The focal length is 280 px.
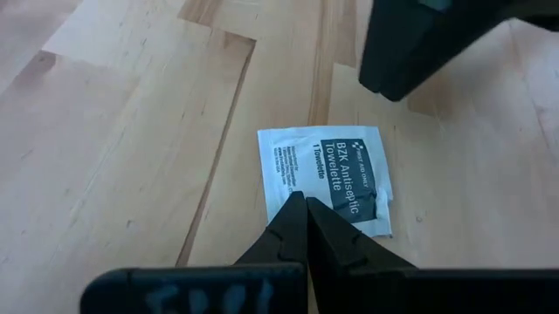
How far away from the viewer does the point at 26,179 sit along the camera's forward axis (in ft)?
0.267

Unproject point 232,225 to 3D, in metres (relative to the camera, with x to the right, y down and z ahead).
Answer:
(-0.015, 0.021, 0.089)

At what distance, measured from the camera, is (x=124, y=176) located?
0.087 metres

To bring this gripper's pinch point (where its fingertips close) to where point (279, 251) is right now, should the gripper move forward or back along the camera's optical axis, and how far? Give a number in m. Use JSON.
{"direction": "back", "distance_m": 0.045}

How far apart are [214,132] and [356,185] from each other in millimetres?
54

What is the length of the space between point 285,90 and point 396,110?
5.1 centimetres

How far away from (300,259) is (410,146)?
0.080 metres

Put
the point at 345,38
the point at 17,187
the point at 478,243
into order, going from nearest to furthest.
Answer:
the point at 17,187 → the point at 478,243 → the point at 345,38

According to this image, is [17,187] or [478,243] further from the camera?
[478,243]

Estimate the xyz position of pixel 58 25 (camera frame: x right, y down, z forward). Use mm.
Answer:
(-83, -50, 104)

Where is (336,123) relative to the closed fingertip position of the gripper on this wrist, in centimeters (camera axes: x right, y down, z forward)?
(1.2, -3.4, 0.4)

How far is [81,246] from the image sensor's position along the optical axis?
0.255 feet

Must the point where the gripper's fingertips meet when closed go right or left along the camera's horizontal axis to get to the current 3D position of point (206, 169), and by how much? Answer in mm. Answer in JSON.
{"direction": "left", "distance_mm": 35}

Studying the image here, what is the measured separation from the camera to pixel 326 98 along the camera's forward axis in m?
0.118

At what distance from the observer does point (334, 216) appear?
0.086 metres

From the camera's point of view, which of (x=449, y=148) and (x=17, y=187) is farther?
(x=449, y=148)

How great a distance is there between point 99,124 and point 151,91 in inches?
0.80

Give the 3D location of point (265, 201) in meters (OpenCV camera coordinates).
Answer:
(-0.005, 0.014, 0.095)

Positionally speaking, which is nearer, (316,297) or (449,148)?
(316,297)

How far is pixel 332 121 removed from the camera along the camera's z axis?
114 millimetres

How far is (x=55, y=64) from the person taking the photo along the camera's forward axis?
0.098m

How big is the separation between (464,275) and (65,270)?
0.300 ft

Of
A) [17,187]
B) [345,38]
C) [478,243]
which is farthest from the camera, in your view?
[345,38]

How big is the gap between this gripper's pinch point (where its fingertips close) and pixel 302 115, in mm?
37

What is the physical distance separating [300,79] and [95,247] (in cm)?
9.3

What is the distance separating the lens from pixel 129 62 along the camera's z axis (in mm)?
103

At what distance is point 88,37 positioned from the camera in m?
0.104
